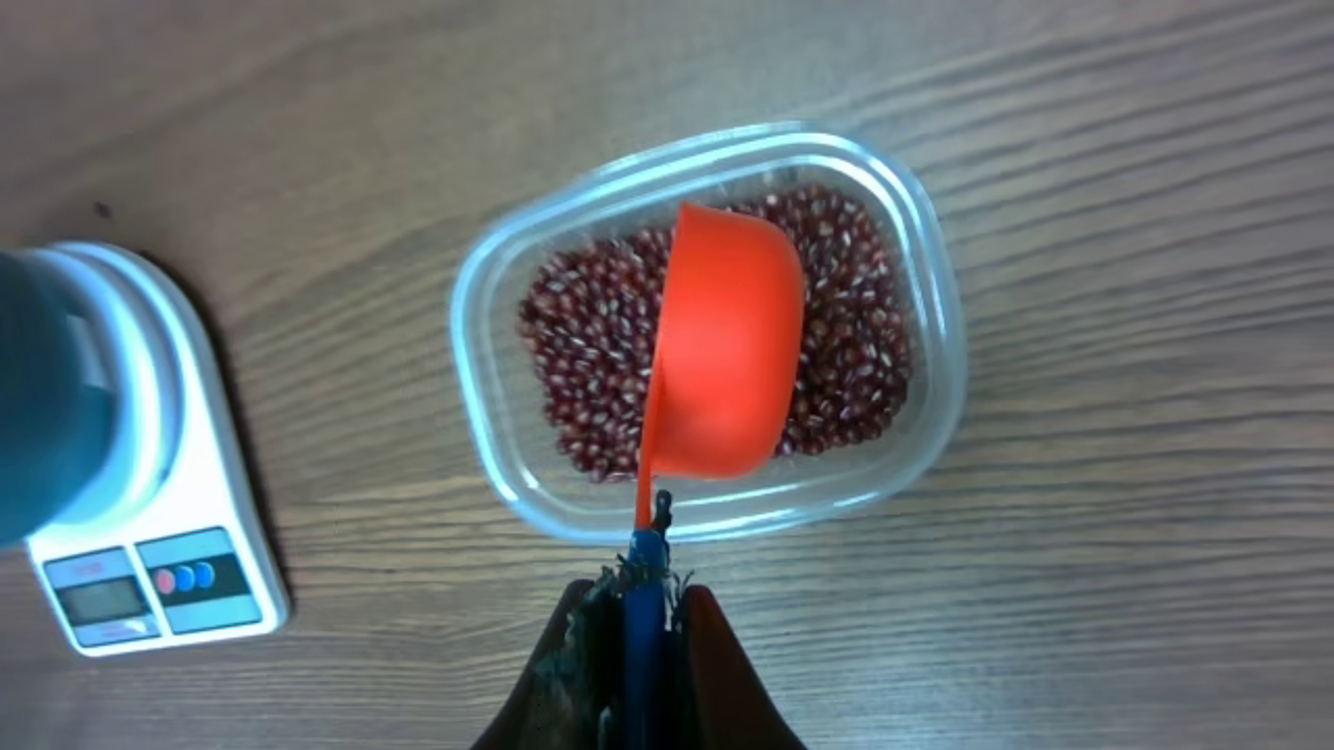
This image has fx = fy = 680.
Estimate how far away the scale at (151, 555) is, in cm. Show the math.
Physical size ≈ 21.8 cm
Opposite edges: (58, 243), (178, 644)
Size in pixels = sqrt((178 - 58)^2 + (644 - 243)^2) = 419 px
Distance from the camera = focal length * physical size / size in pixels = 680 * 21.8 / 419 = 35.4 cm
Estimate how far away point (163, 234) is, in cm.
35.7
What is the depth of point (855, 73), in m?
0.254
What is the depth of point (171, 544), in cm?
34.9
